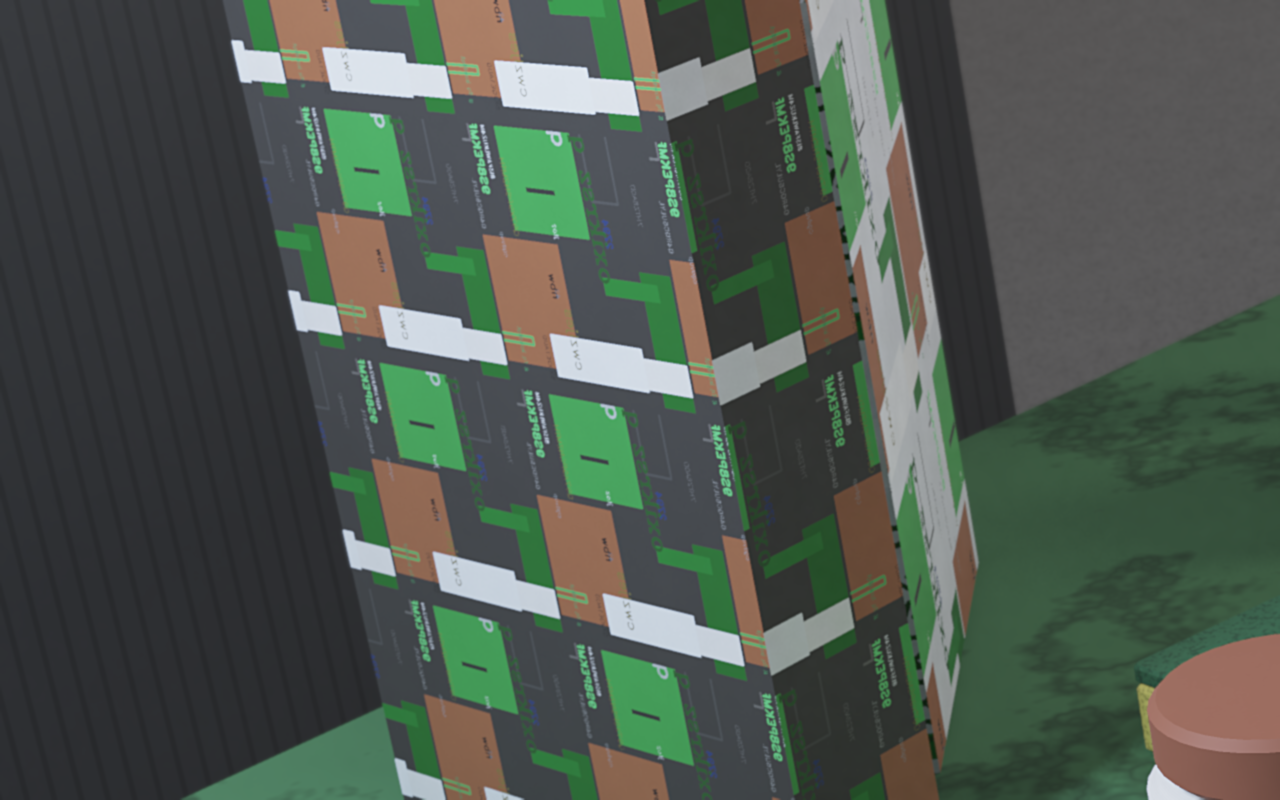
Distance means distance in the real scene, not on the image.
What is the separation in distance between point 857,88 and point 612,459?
0.531ft

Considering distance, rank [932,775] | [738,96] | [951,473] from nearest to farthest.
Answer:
[738,96]
[932,775]
[951,473]

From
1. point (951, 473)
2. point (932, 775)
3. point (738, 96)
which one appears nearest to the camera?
point (738, 96)

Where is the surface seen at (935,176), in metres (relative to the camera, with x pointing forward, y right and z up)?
(1.573, 0.131, 0.099)

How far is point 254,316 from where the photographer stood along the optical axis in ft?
4.504

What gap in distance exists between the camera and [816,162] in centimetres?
92.6

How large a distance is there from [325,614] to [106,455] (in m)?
0.122

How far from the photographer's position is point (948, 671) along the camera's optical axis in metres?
1.093

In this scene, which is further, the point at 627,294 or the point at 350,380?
the point at 350,380

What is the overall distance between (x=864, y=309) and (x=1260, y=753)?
1.049ft

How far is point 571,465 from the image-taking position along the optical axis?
97.2 cm

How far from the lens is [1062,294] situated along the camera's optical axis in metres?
3.910

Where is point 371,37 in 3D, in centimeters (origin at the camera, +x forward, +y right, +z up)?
(97.2, -7.3, 9.9)

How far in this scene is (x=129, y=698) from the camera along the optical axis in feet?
4.476

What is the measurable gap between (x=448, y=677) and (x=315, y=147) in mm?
164

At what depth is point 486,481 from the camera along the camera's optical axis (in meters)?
1.005

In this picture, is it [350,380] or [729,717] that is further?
[350,380]

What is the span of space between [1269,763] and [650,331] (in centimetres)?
26.0

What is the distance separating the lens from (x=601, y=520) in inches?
38.20

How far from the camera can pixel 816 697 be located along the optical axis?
3.115 ft

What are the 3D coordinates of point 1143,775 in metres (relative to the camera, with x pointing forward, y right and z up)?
(1.024, 0.145, -0.108)

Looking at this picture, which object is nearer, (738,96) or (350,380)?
(738,96)

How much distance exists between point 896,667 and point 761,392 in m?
0.096
